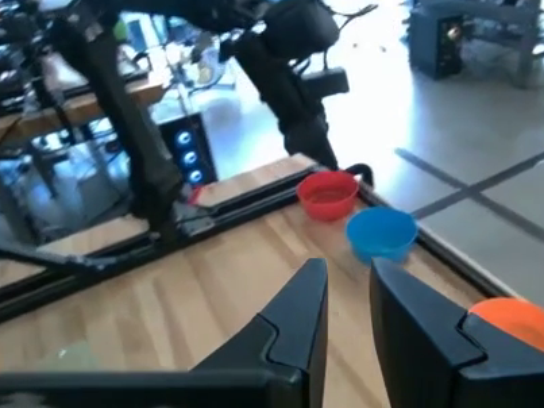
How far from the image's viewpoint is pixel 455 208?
2.17 meters

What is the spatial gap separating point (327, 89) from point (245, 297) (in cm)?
34.8

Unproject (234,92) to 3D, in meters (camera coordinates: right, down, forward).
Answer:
(-0.338, -1.025, 4.112)

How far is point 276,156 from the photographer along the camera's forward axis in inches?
116.95

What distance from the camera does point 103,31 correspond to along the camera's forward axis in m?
0.65

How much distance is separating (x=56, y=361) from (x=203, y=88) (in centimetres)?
394.3

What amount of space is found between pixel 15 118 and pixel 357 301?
1447 millimetres

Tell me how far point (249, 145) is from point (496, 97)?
6.137 feet

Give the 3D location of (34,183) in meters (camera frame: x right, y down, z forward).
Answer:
(-1.520, -0.134, 2.984)

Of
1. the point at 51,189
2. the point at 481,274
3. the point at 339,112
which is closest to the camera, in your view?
the point at 481,274

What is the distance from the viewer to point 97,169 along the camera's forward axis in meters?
2.95

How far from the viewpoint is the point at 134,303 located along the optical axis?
2.444 ft

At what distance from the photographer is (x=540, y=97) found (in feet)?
9.90

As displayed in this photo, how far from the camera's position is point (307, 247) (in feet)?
2.58

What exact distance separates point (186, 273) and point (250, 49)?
412mm

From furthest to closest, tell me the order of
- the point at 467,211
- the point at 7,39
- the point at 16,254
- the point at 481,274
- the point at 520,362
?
the point at 467,211
the point at 7,39
the point at 16,254
the point at 481,274
the point at 520,362

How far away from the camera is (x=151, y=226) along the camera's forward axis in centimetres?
82.4

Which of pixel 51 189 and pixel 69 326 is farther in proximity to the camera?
pixel 51 189

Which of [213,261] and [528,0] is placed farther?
[528,0]

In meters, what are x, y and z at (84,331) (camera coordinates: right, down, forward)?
(-0.290, 0.199, 0.713)

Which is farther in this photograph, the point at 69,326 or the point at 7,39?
the point at 7,39

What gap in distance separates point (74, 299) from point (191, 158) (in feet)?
5.69

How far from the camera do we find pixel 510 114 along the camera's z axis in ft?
9.53
